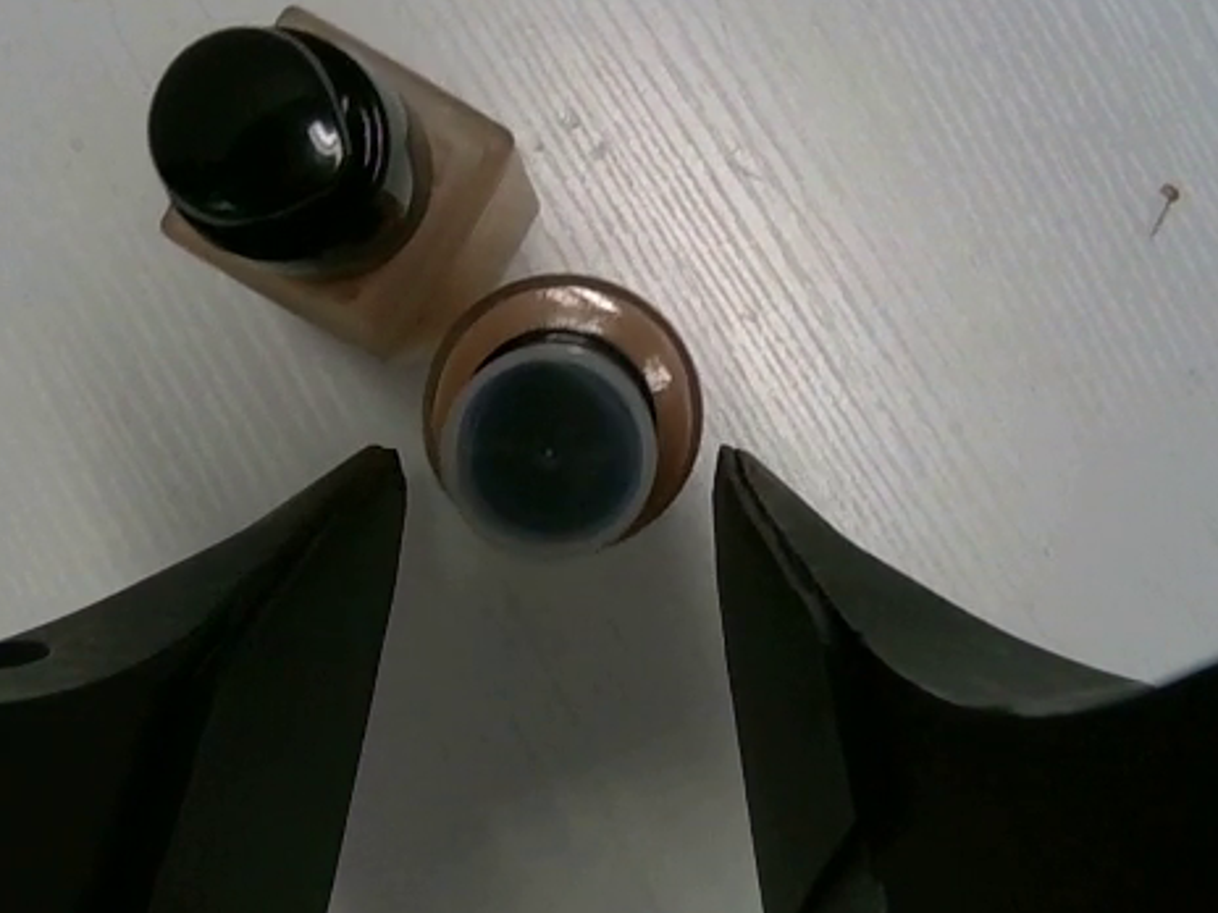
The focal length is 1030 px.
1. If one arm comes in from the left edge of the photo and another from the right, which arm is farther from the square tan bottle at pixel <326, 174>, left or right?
right
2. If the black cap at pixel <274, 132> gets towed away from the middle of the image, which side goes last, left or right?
right
